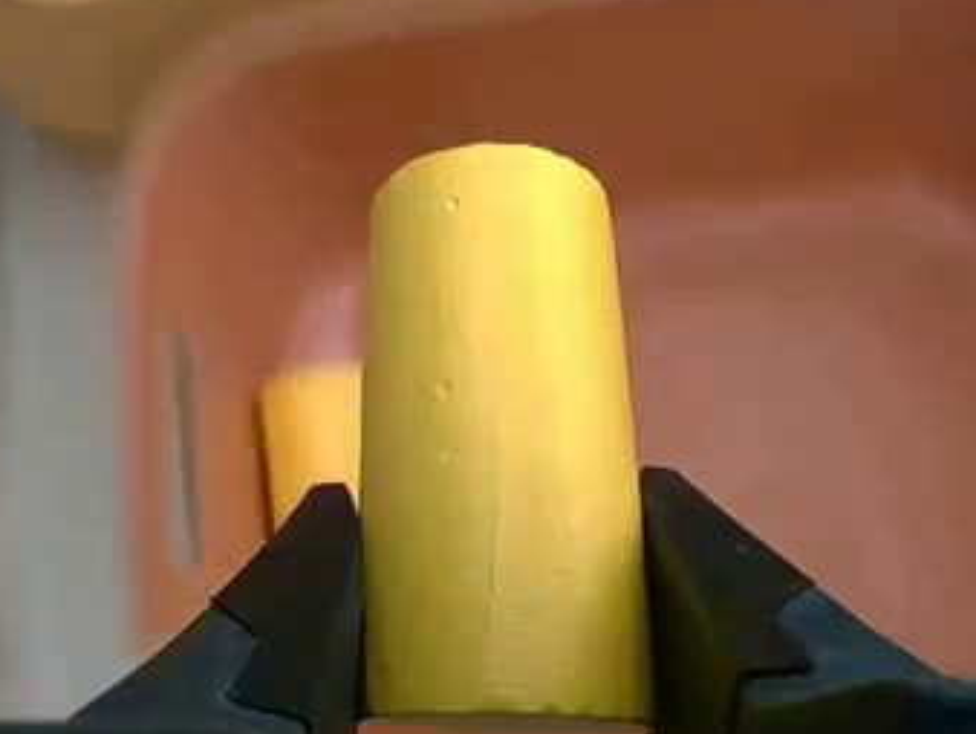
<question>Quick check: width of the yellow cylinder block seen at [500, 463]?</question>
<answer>about 2.7 centimetres</answer>
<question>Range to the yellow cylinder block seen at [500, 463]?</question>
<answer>about 8.9 centimetres</answer>
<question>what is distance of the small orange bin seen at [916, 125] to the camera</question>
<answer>about 21.4 centimetres</answer>
